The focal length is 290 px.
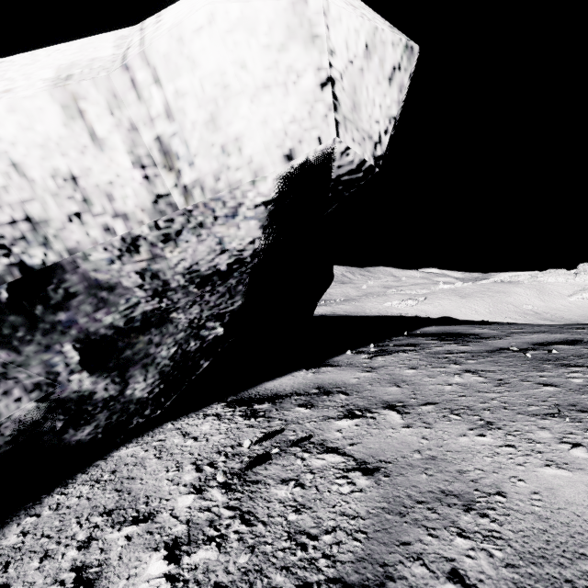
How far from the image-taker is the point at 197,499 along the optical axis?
124 cm

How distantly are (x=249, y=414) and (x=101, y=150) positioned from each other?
67.7 inches

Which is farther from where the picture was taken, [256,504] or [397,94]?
[397,94]

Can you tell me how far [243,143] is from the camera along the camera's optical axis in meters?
1.12

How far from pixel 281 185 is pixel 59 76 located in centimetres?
90

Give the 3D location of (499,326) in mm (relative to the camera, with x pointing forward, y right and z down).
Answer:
(4191, 2927, 465)

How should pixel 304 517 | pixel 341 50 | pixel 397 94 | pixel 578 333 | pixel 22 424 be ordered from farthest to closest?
pixel 578 333, pixel 22 424, pixel 397 94, pixel 341 50, pixel 304 517

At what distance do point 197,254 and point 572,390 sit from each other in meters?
2.19

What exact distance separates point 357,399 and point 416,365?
0.94 m

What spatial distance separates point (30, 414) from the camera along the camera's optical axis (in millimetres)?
1481

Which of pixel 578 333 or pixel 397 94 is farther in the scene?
pixel 578 333

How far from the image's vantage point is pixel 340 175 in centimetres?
132

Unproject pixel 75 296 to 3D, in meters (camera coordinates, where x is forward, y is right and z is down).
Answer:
(1.30, -0.97, 0.01)

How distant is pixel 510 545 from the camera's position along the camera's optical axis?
2.65ft

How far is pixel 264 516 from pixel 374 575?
44 cm

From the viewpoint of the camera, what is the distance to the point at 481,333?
3680 millimetres

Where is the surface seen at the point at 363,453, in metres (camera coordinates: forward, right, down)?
(1.35, 0.32, 0.73)

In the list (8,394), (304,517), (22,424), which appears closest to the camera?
(304,517)

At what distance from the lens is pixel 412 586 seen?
2.45ft

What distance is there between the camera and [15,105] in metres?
1.00

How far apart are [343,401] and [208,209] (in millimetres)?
1479

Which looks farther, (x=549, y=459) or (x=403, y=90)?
(x=403, y=90)

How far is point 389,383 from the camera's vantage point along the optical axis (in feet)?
7.29
